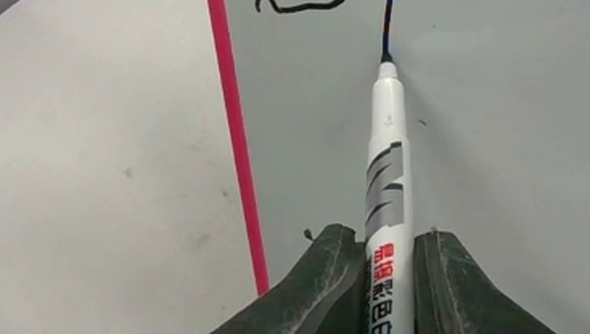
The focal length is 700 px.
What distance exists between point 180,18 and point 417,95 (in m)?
0.362

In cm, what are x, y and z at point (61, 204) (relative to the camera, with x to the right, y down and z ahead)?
(-13.9, 2.3, 45.2)

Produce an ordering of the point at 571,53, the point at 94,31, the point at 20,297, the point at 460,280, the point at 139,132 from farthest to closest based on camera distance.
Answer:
the point at 94,31 > the point at 139,132 > the point at 20,297 > the point at 571,53 > the point at 460,280

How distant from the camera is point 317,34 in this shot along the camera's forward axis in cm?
19.2

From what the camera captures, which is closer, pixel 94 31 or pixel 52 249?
pixel 52 249

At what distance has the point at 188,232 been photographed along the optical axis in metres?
0.412

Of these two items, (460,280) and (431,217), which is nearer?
(460,280)

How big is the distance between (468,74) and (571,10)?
31 millimetres

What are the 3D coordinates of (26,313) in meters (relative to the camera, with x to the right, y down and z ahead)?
(-0.147, 0.082, 0.417)

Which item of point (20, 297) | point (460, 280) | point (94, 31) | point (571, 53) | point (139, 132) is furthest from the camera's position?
point (94, 31)

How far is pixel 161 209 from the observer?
428 mm

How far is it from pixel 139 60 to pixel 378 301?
0.418 metres

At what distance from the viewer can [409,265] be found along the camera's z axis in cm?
12.4

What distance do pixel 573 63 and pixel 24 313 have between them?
1.156 ft

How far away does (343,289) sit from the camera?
0.339 ft

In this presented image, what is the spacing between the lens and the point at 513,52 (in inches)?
6.51

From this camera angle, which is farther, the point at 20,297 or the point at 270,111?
the point at 20,297

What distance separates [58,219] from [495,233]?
1.053 feet

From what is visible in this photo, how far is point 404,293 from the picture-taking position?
11.8 cm

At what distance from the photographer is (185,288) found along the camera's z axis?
393 millimetres

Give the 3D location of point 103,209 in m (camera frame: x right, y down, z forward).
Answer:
(-0.112, 0.025, 0.440)

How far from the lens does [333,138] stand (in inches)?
8.16

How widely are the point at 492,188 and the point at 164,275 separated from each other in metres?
0.253
